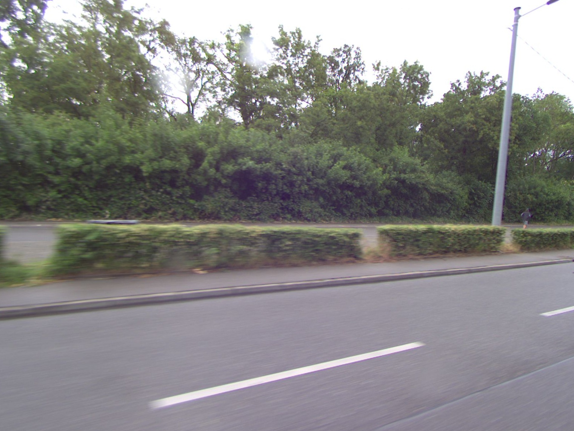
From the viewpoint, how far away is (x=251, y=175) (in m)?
26.3

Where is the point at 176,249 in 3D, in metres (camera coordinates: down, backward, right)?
(0.69, -7.70, -2.30)

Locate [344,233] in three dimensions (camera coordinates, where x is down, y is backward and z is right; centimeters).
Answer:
(46, -990, 153)

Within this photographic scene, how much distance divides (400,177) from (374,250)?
26.2 m

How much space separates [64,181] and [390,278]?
65.0 feet

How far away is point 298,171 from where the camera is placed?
92.8 ft

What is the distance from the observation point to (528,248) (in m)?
15.1

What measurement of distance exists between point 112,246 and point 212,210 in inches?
718

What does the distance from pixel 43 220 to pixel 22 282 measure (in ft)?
50.3

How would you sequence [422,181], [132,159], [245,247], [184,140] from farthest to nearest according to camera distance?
[422,181]
[184,140]
[132,159]
[245,247]

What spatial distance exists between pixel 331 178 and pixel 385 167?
7.18 meters

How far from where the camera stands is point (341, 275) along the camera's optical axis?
26.6ft

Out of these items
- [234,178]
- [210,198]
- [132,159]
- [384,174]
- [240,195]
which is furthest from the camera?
[384,174]

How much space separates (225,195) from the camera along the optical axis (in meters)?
25.7

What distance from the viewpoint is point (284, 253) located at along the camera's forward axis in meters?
9.06

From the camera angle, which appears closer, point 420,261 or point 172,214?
point 420,261

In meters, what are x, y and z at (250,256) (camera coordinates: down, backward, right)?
(0.92, -8.62, -0.86)

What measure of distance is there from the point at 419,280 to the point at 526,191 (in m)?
50.7

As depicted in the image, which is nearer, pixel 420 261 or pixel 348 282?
pixel 348 282

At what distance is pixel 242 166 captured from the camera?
24.5m

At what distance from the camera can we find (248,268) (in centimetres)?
818

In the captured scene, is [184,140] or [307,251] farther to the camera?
[184,140]

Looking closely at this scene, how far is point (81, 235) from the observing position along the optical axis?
6.76 meters
